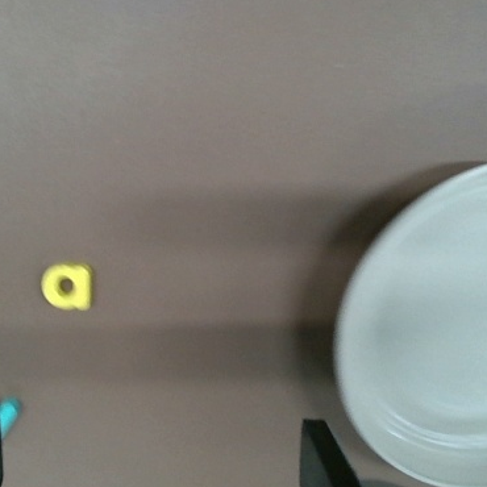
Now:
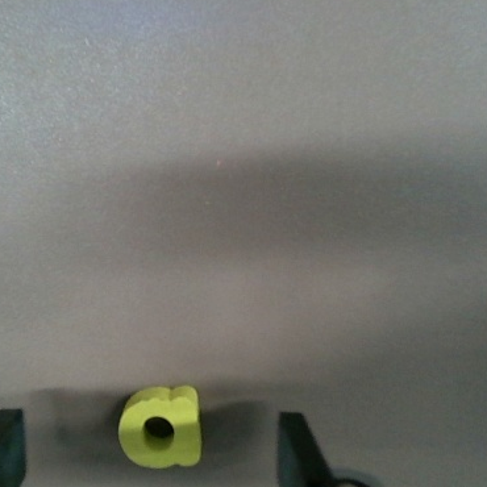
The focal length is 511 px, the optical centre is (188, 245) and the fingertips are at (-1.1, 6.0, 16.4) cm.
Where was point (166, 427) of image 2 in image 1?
[70, 283]
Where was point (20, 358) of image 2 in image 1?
out of view
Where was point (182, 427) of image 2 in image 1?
[81, 285]
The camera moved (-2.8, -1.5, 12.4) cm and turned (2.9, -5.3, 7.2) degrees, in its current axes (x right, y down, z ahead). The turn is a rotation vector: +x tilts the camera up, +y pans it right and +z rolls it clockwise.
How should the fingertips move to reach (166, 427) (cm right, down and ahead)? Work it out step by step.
In image 1: (70, 283)
Lens distortion: small
With the camera's turn undone = (70, 283) rotated by (-2.9, 5.3, -7.2) degrees = (125, 320)
Parallax in y = 320 - 427 = -107 px
Pixels from centre = 320 - 245 = 75 px
Depth = (focal length * move down - pixels from centre * move ahead) / parallax = (511 * (-1.5) - 75 * 12.4) / (-107) = (-766.5 - 930) / (-107) = -1696.5 / (-107) = 15.9 cm
Right of the camera = (x - centre x) * depth / focal length = (166 - 188) * 15.9 / 511 = -0.7 cm
Down from the camera = (y - centre y) * depth / focal length = (427 - 245) * 15.9 / 511 = 5.7 cm
From the fingertips = (right, down, depth) - fingertips = (-0.7, 5.7, 15.9) - (-1.1, 6.0, 16.4) = (0.4, -0.3, -0.5) cm
Between the fingers? yes
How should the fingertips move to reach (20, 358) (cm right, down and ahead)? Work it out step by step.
In image 1: out of view, so can't triangulate
Depth ~ 16.2 cm
Right of the camera = (x - centre x) * depth / focal length = (20 - 188) * 16.2 / 511 = -5.3 cm
Down from the camera = (y - centre y) * depth / focal length = (358 - 245) * 16.2 / 511 = 3.6 cm
From the fingertips = (right, down, depth) - fingertips = (-5.3, 3.6, 16.2) - (-1.1, 6.0, 16.4) = (-4.2, -2.4, -0.2) cm
Between the fingers? no
